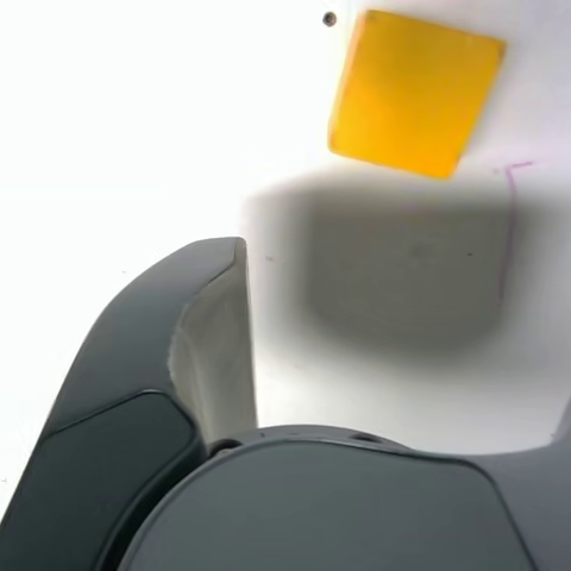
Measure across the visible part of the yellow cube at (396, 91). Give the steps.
Actual size ≈ 4.2 cm
Endpoints: (340, 77), (481, 112)
Size in the image = sqrt((481 - 340)^2 + (112 - 77)^2) = 145 px
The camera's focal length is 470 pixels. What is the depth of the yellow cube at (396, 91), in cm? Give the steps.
Distance from the camera = focal length * actual size / size in the image = 470 * 4.2 / 145 = 13.6 cm
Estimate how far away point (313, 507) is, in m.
0.054
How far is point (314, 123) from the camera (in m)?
0.179
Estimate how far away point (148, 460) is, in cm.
6.5
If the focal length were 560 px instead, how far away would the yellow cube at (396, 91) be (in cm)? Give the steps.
Distance from the camera = focal length * actual size / size in the image = 560 * 4.2 / 145 = 16.2 cm
